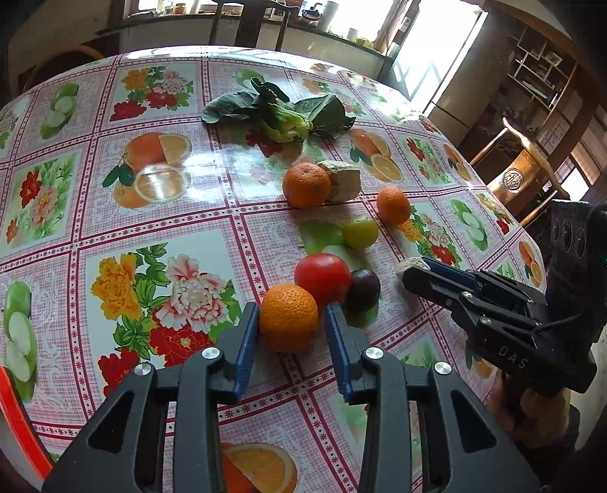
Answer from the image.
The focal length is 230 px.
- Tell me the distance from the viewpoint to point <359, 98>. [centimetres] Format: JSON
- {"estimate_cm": 32.1}
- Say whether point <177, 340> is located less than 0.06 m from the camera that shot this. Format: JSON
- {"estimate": false}
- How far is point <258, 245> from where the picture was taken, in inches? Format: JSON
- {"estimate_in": 6.0}
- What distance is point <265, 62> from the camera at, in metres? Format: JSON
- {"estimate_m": 0.265}
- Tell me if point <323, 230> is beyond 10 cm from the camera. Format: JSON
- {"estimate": true}
